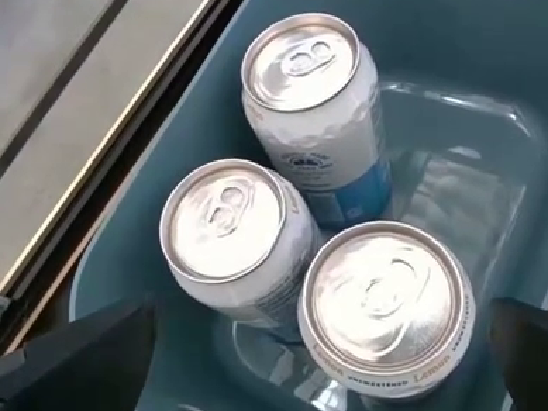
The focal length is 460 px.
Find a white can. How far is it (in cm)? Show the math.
Pixel: (240, 234)
Endpoints: (217, 308), (267, 169)
Apparent span = √((267 − 217)² + (308 − 169)²) = 148 px
Real span ≈ 5.9 cm
Distance = focal length × real span ÷ apparent span = 460 × 5.9 ÷ 148 = 18.3 cm
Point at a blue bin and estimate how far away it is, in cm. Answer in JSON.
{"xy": [512, 66], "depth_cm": 27.0}
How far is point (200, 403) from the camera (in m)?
0.212
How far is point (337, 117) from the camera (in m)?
0.195
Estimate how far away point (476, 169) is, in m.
0.291
